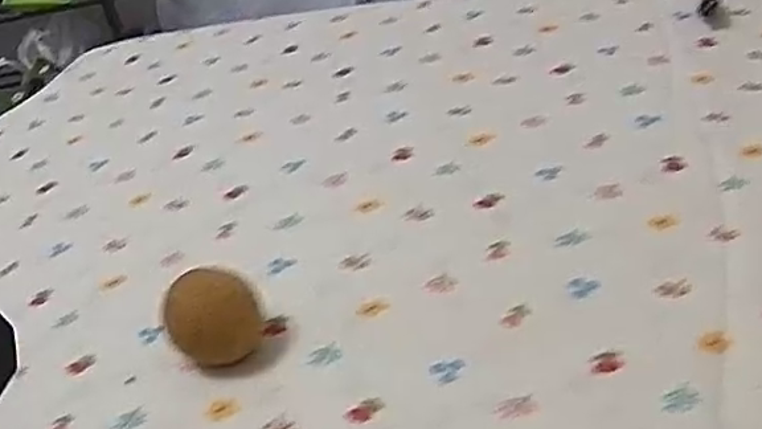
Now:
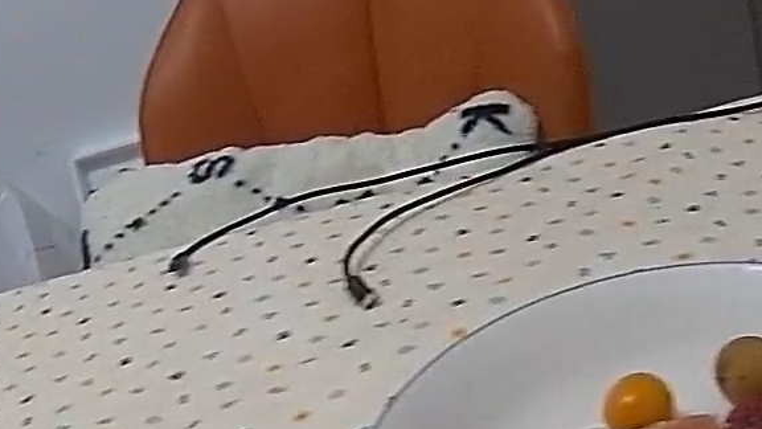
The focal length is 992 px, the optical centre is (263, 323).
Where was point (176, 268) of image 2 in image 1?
[707, 14]
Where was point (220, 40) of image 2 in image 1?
out of view
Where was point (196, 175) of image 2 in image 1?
out of view
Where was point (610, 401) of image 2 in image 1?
out of view
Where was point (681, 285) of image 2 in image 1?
out of view
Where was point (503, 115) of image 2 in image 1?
out of view
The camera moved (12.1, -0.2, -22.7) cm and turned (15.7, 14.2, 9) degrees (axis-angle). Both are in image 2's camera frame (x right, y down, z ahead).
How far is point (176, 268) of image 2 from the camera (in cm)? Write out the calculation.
In image 1: (707, 14)
Lens distortion: too large to triangulate
Estimated depth ≈ 62.6 cm
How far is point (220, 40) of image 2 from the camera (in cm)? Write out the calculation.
In image 1: out of view, so can't triangulate
Estimated depth ≈ 100.9 cm
